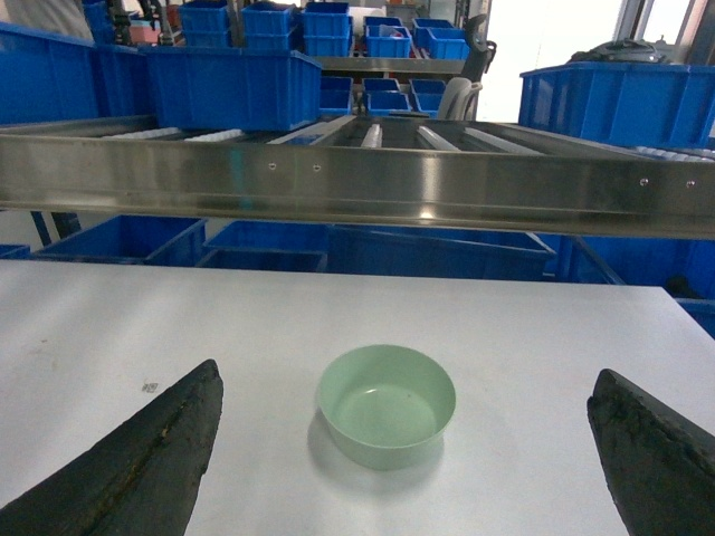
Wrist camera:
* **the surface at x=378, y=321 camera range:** 21.4 inches
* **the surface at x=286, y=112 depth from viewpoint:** 39.1 inches
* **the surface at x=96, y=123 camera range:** 34.6 inches
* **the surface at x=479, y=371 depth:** 18.5 inches
